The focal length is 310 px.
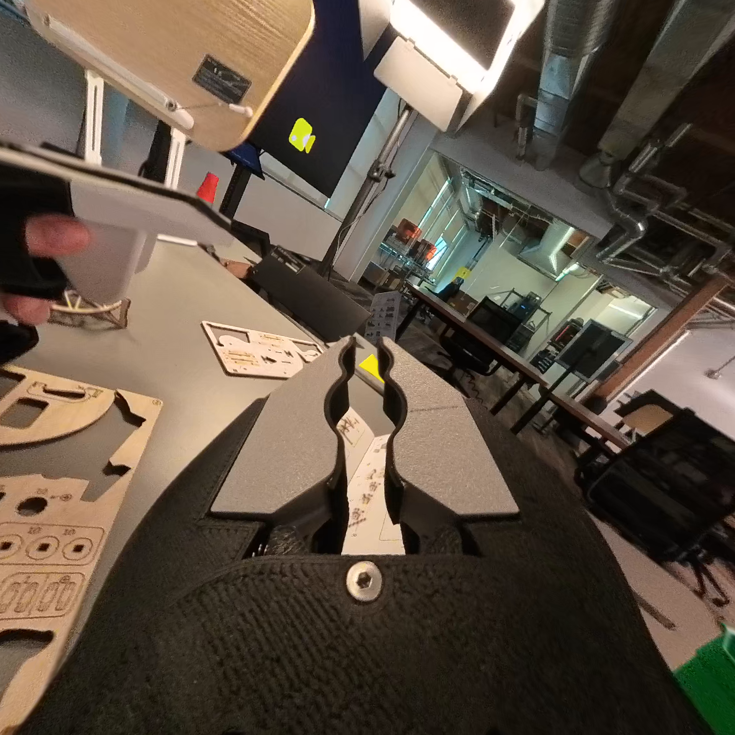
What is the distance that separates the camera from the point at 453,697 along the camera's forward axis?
0.128 ft

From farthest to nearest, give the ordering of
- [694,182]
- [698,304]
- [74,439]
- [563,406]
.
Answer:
[698,304]
[694,182]
[563,406]
[74,439]

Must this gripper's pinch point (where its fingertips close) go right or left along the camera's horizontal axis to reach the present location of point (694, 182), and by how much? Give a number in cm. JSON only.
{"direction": "right", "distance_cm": 357.2}

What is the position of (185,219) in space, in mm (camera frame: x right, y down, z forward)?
(-90, -74, 153)

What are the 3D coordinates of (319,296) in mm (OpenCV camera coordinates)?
(-93, -138, 601)

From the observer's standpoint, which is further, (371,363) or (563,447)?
(563,447)

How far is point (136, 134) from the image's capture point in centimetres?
198.8

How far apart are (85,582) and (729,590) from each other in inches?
197.72

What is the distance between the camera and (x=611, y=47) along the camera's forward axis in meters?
2.798

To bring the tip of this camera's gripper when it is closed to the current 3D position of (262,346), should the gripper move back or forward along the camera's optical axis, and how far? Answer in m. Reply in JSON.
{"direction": "forward", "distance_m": 0.209}

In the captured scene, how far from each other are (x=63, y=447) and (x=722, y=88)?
185.08 inches

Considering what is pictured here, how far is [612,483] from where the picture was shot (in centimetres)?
164.4

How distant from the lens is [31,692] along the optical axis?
0.321ft

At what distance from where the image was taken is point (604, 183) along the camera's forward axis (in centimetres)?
371.4

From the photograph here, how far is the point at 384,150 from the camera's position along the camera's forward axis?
26.27 inches

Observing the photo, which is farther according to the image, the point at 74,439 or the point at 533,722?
the point at 74,439

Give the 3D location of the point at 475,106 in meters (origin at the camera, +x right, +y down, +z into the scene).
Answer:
(0.188, -0.454, 0.537)

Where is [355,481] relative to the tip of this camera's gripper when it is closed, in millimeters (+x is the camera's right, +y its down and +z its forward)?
(-10, 109, 105)

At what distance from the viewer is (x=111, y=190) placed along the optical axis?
5.27 inches

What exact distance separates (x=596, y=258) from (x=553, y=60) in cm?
322.4

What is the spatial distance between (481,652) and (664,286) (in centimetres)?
651.8

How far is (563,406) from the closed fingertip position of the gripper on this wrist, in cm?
216.6

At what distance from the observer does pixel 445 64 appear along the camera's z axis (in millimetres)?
580

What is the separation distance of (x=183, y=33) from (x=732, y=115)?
443.4 cm

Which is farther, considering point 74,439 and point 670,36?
point 670,36

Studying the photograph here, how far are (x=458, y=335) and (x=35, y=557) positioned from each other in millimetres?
3129

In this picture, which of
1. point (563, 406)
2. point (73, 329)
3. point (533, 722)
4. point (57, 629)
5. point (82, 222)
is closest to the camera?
point (533, 722)
